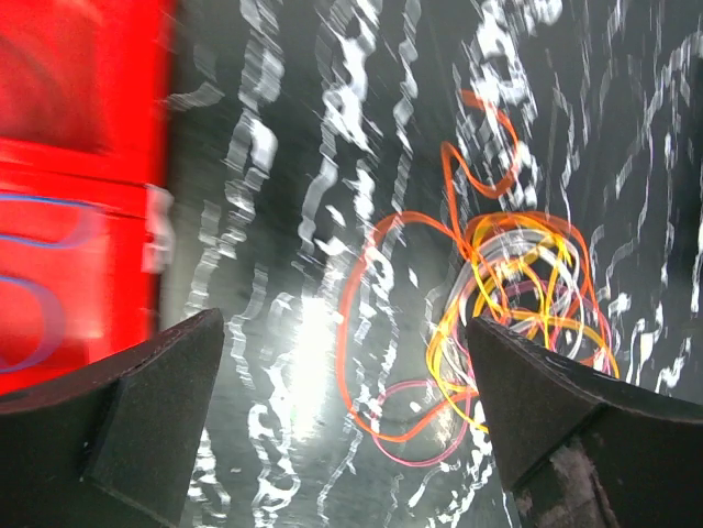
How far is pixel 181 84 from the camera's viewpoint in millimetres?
251

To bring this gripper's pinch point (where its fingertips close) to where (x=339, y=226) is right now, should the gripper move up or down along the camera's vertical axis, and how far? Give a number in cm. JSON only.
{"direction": "up", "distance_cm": 4.7}

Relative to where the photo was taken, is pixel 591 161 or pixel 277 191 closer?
pixel 277 191

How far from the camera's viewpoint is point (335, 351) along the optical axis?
294 mm

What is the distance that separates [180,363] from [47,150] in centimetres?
13.4

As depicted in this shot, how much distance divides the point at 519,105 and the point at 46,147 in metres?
0.286

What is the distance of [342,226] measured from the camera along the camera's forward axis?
0.284 metres

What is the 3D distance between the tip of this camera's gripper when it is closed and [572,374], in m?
0.074

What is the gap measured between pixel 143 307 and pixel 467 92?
248 mm

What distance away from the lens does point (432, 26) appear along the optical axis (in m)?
0.283

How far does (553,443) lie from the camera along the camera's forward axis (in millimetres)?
80

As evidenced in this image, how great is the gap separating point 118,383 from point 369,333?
0.227 m

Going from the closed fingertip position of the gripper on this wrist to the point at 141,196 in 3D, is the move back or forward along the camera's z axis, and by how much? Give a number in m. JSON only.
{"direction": "forward", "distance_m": 0.068}

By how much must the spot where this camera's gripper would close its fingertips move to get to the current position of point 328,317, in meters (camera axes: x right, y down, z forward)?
(-0.014, 0.014, 0.141)

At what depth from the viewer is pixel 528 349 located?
0.114 metres

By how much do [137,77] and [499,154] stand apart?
0.762 feet

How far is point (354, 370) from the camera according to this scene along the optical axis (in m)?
0.299

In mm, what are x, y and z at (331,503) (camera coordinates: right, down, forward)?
(-16, 170, 307)

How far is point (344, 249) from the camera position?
0.287m

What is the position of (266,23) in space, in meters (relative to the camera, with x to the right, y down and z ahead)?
(-0.053, -0.148, 0.258)

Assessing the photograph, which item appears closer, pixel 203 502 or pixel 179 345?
pixel 179 345

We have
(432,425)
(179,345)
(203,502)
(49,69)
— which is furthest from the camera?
(432,425)

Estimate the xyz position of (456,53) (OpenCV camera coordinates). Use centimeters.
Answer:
(7.0, -14.6, 28.9)

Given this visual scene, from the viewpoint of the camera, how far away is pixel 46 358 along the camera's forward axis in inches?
9.75

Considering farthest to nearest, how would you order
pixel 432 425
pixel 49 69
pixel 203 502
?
pixel 432 425 > pixel 203 502 > pixel 49 69

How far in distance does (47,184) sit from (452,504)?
1.111 ft

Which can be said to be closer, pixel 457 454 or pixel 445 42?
pixel 445 42
